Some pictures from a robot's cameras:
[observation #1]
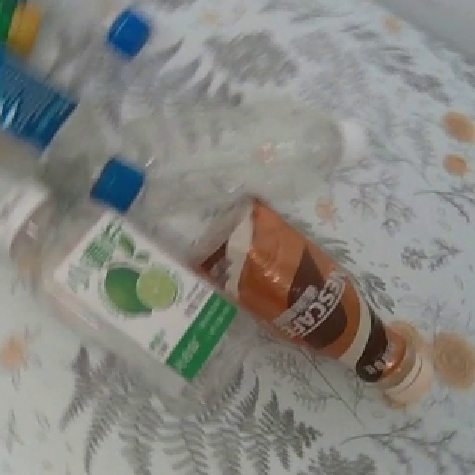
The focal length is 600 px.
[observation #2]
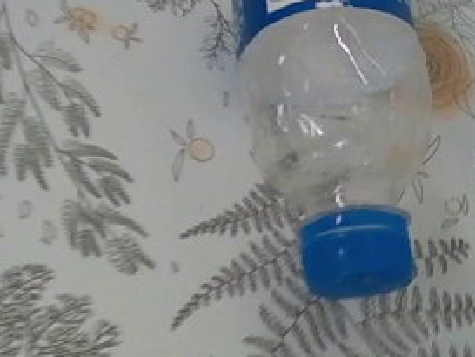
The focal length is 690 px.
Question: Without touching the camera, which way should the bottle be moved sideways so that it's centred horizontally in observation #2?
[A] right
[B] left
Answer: B

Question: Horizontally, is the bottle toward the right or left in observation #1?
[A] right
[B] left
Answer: B

